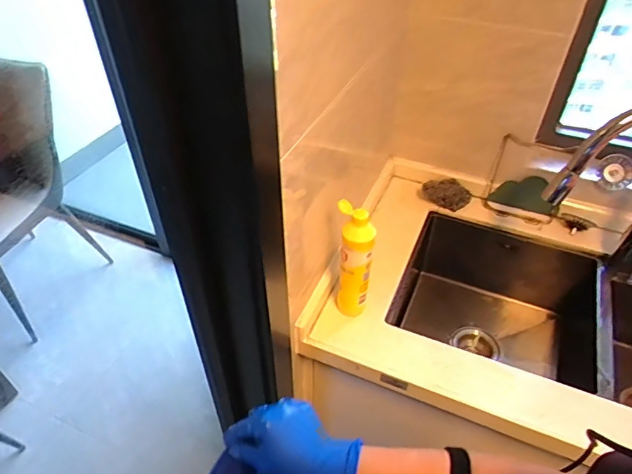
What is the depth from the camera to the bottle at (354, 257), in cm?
82.9
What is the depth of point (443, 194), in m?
1.11
